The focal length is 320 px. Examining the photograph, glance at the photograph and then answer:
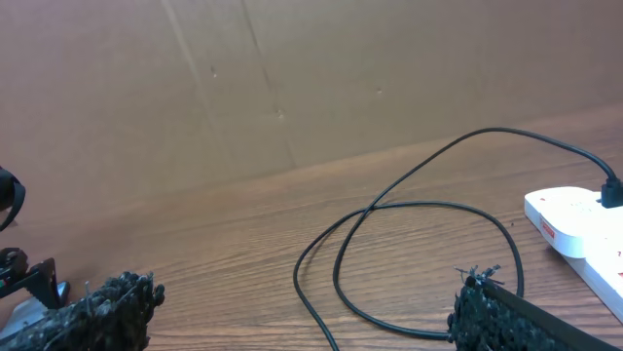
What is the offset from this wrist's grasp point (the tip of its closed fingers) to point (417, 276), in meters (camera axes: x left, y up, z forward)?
(-0.111, -0.070, 0.228)

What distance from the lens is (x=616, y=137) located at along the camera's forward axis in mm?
434

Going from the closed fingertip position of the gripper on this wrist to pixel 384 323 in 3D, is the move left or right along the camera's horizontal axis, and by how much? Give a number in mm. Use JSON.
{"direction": "right", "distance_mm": 68}

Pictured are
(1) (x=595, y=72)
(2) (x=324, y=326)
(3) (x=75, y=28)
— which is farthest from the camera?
(3) (x=75, y=28)

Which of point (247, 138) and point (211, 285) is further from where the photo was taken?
point (247, 138)

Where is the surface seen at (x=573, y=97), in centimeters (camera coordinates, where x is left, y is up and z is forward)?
(-45.0, 13.0, 53.0)

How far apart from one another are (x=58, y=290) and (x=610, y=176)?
664 mm

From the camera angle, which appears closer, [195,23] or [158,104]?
[195,23]

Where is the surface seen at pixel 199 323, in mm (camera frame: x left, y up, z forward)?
(122, -167, 351)

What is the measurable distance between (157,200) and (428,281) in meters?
0.629

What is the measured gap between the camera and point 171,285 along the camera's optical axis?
0.428 meters

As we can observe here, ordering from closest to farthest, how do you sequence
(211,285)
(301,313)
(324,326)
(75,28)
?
(324,326), (301,313), (211,285), (75,28)

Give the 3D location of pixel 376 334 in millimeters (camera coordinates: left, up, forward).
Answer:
(-60, -142, 279)

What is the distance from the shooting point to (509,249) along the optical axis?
0.319 m

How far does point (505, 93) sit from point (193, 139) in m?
0.604

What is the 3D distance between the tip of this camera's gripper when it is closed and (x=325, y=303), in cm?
25.2

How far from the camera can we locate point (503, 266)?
302mm

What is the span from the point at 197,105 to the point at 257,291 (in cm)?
41.6

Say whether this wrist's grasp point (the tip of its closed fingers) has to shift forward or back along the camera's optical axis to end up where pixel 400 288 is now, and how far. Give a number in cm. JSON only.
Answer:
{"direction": "forward", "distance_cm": 22.0}

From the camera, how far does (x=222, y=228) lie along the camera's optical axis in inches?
20.66

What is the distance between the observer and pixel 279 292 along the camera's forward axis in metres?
0.357

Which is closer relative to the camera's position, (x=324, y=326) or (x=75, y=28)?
(x=324, y=326)

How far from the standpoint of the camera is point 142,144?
0.694 metres

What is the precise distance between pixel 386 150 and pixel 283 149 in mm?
206

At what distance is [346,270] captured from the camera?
1.175 ft

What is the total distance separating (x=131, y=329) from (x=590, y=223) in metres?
0.334

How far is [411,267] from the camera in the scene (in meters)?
0.335
